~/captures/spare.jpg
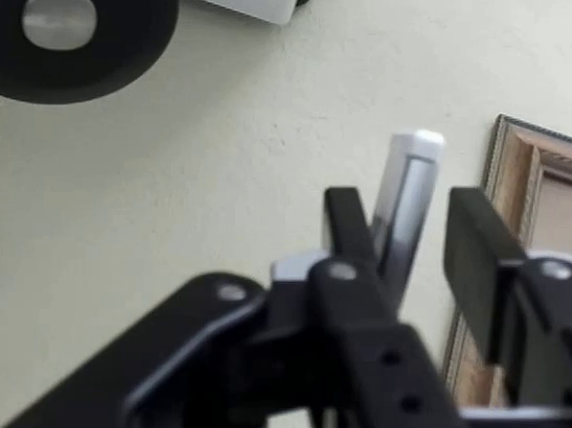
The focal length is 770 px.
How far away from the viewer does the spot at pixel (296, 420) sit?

48.0 centimetres

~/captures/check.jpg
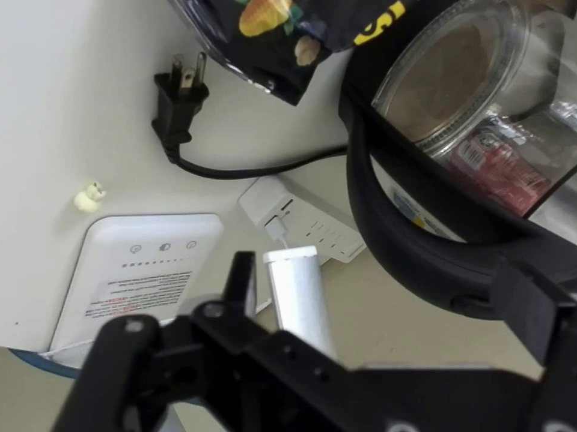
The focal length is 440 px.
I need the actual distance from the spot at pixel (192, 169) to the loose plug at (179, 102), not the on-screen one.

7.0 centimetres

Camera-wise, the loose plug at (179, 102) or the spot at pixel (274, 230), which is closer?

the loose plug at (179, 102)

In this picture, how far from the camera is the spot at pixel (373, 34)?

22.1 centimetres

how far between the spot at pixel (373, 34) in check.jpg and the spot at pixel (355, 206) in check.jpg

10.2 centimetres

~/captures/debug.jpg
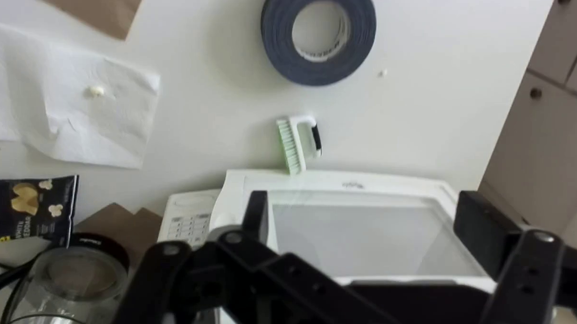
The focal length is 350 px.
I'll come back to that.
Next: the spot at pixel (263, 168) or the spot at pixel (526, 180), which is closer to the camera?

the spot at pixel (263, 168)

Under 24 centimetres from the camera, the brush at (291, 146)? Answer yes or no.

no

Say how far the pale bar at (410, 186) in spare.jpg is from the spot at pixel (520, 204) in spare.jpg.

39.4 centimetres

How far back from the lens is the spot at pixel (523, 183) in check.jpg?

25.2 centimetres

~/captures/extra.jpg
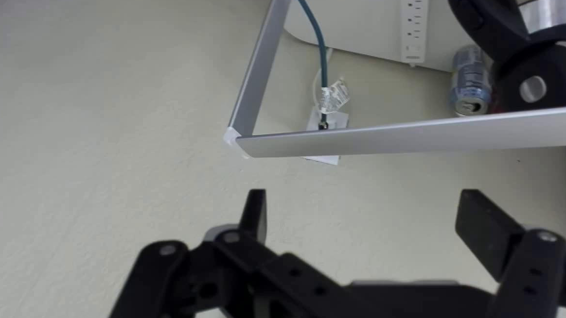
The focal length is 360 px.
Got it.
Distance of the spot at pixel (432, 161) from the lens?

60.5 centimetres

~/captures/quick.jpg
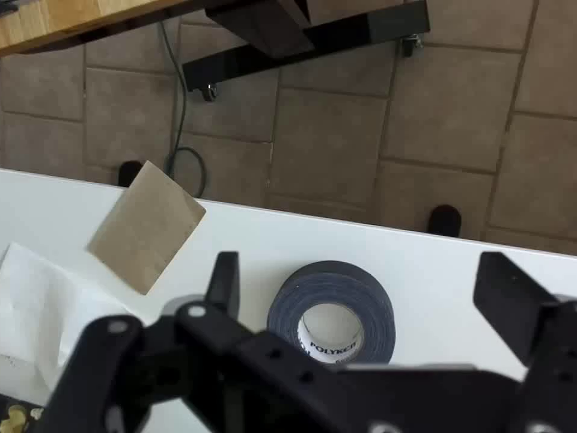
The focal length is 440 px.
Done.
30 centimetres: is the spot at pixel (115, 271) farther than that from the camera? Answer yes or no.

yes

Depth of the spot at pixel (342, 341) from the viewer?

56.6 centimetres

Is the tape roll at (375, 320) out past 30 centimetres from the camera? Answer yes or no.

yes

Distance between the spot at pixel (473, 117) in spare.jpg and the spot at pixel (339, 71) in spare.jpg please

10.6 centimetres

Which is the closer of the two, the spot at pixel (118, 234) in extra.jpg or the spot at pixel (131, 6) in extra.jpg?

the spot at pixel (118, 234) in extra.jpg

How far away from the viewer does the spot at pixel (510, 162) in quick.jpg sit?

126.4 centimetres

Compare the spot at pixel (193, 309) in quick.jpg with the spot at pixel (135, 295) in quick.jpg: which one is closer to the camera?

the spot at pixel (193, 309) in quick.jpg

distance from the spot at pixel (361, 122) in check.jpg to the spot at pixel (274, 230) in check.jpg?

11.5 centimetres

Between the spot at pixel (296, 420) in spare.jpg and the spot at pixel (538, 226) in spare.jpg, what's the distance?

21.4 centimetres

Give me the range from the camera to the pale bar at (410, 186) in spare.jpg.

16.6 centimetres

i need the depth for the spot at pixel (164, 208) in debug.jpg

65.1 centimetres

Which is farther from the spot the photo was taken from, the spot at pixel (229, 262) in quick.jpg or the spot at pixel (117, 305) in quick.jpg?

the spot at pixel (117, 305) in quick.jpg

